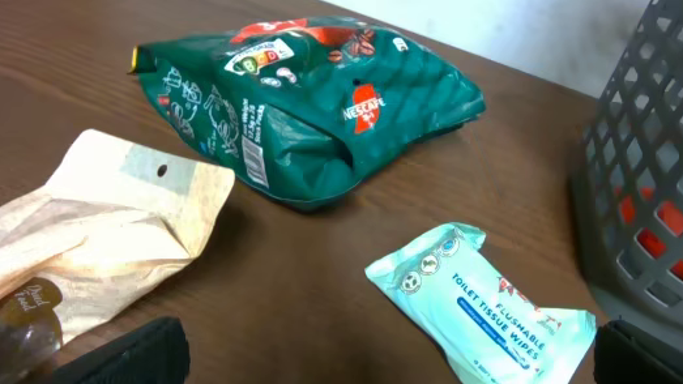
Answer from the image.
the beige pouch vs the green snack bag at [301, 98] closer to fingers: The beige pouch.
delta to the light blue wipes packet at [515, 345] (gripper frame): Right: 0.07 m, down: 0.10 m and forward: 0.09 m.
